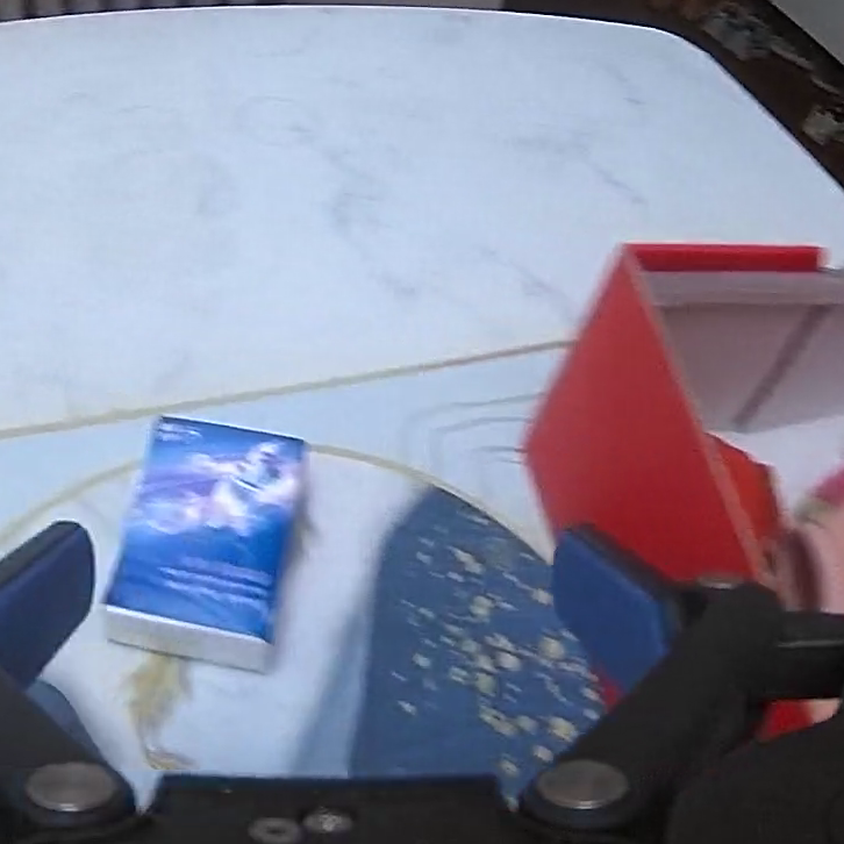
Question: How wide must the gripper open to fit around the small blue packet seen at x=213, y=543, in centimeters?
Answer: 5 centimeters

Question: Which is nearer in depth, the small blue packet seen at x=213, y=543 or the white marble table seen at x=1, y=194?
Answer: the small blue packet

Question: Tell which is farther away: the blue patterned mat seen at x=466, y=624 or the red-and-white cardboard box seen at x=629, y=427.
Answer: the blue patterned mat

